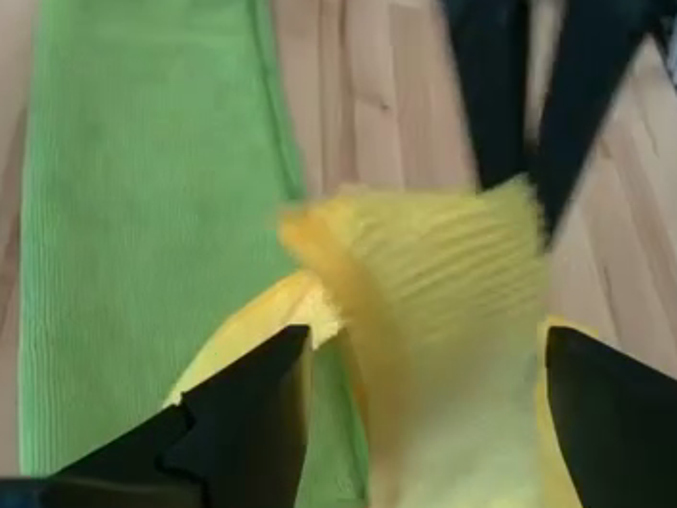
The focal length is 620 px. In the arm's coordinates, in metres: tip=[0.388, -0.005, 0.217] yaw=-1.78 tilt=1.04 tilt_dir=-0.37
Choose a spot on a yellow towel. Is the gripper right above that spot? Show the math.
Yellow towel: pixel (420, 282)
Where the gripper would land: (424, 360)
Gap right in the picture ≈ -0.004 m
Gap up in the picture ≈ 0.008 m
Picture right, in the arm's axes = (cos(yaw), sin(yaw)) = (cos(-1.78), sin(-1.78)) = (-0.208, -0.978)
Picture up, in the arm's axes = (-sin(yaw), cos(yaw)) = (0.978, -0.208)
Move = gap right · picture right + gap up · picture up = -0.004 · (-0.208, -0.978) + 0.008 · (0.978, -0.208) = (0.009, 0.002) m
Goal = tip + move = (0.388, -0.005) + (0.009, 0.002) = (0.397, -0.003) m
Length of the move = √(0.009² + 0.002²) = 0.009 m
Lined up (within 0.02 m)? 0.009 < 0.02, so yes
